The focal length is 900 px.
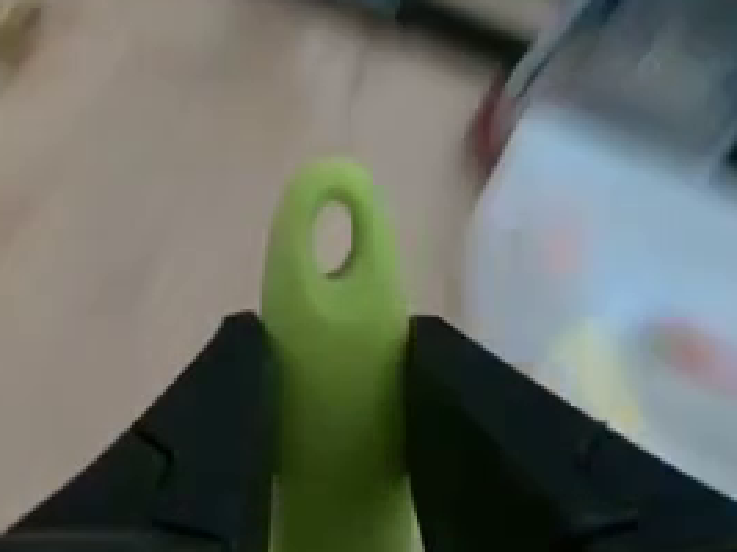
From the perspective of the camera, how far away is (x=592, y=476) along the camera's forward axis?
7.1cm

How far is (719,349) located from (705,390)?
0.384ft

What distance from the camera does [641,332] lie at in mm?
527

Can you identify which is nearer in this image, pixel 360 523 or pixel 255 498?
pixel 255 498

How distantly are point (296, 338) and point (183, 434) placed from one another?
1.13 inches

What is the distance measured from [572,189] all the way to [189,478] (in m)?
0.47

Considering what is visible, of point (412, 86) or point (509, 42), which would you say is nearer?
point (412, 86)

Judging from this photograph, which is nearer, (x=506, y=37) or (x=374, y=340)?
(x=374, y=340)

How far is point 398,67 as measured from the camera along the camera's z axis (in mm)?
640

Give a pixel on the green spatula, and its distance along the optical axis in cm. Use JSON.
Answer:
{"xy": [335, 362], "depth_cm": 10.0}

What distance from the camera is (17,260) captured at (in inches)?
15.11

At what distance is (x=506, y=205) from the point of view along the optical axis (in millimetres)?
475

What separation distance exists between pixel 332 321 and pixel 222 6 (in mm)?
544

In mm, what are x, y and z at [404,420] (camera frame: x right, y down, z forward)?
(4, 16, 100)

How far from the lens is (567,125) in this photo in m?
0.49

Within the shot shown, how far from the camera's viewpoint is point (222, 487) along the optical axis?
0.216 feet

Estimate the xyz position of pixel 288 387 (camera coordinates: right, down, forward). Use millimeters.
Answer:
(-9, 12, 100)

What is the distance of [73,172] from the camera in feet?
1.43
